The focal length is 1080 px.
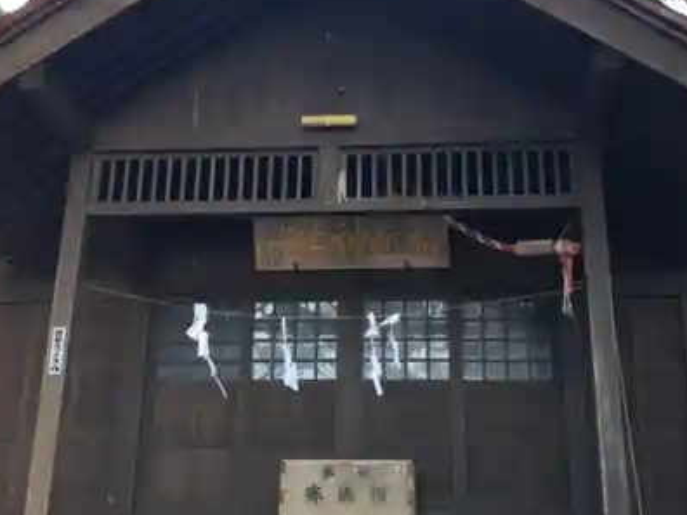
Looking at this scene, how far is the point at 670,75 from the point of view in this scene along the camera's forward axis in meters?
6.92

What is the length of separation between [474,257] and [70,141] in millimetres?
3387

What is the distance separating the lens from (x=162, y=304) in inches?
362

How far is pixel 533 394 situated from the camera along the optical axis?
871cm

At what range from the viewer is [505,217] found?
840cm

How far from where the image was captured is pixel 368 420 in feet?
29.0

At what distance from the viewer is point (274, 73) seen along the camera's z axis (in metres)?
8.18

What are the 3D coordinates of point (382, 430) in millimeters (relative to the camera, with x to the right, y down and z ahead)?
(313, 1384, 8788)

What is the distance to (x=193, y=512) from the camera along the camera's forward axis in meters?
8.78

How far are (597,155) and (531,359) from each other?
6.83 feet

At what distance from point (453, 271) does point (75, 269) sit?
313cm

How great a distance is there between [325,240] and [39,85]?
2.28 meters

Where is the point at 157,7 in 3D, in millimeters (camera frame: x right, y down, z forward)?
(-1364, -1824, 7793)

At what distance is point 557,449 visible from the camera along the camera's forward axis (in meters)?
8.55

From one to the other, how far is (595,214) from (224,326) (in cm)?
342

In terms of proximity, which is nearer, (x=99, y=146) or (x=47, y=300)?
(x=99, y=146)

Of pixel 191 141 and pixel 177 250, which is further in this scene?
pixel 177 250

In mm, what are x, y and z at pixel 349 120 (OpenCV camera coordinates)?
(44, -987, 7738)

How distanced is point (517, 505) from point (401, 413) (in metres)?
1.14

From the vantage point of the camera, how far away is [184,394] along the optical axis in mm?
9064
